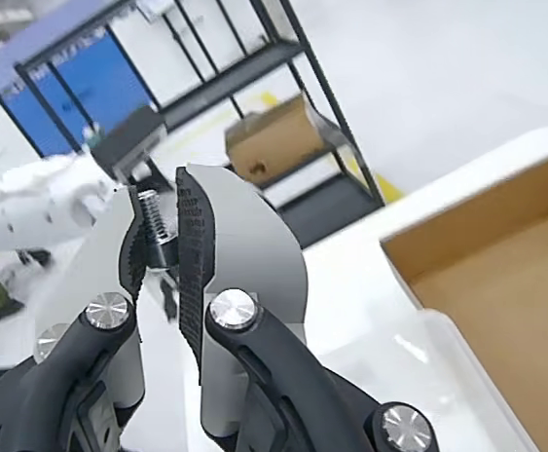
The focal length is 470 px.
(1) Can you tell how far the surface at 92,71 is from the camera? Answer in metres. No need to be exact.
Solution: About 3.24 m from the camera.
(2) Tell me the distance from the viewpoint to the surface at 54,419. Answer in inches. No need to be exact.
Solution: The camera is 3 in from the surface at 54,419.
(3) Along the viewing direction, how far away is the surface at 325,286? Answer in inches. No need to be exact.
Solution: That's 25 in.
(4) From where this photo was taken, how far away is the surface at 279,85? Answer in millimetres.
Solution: Maybe 2684 mm.
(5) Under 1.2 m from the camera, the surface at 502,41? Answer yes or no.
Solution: No.
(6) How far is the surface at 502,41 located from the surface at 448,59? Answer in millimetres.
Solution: Roughly 256 mm.
